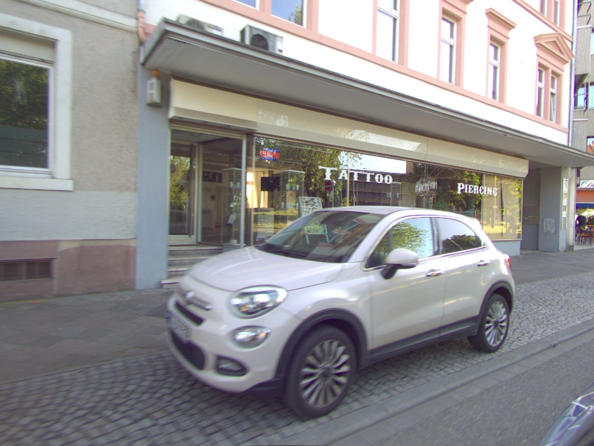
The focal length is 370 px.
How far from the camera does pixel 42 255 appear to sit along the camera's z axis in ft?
17.4

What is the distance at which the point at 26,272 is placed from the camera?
17.5 feet

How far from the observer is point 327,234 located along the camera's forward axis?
3568mm

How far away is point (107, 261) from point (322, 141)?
4.94 m

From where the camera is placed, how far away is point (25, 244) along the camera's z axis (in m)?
5.19

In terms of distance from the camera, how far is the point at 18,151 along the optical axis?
5.32 m

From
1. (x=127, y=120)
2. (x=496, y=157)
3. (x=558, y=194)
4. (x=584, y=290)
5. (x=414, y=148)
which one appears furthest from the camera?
(x=558, y=194)

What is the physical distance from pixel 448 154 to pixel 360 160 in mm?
5660

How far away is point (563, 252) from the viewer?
14.8 meters

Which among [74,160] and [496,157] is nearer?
[74,160]

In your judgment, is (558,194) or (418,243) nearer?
(418,243)

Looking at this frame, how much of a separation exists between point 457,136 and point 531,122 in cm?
511

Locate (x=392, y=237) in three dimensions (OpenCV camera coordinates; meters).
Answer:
(0.86, 0.12, 3.35)

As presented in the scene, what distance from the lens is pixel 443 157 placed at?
10733 mm

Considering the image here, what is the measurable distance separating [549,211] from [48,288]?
1837 cm

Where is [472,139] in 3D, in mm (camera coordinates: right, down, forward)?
(5419, -2465, 11476)

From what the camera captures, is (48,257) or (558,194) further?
(558,194)

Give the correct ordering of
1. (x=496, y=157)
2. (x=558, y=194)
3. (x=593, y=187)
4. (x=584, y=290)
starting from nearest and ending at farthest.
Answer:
(x=584, y=290)
(x=496, y=157)
(x=558, y=194)
(x=593, y=187)

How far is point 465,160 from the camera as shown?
445 inches

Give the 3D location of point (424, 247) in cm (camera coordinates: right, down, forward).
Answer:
(135, 25, 392)

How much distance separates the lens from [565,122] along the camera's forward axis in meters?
15.8

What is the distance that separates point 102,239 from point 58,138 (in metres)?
1.59

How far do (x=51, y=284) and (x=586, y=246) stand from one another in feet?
67.8
